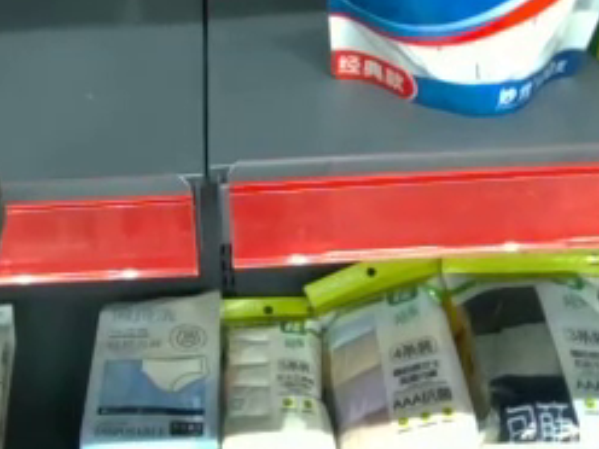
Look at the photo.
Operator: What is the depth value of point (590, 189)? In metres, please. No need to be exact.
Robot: 0.38
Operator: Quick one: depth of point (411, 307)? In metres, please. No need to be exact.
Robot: 0.76
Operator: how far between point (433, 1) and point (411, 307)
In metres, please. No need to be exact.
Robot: 0.44
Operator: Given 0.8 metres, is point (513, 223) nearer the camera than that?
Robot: Yes.
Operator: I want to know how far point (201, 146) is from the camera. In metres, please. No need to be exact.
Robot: 0.38
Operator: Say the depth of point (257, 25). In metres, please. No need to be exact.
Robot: 0.46
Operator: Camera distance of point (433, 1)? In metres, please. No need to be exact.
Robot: 0.36
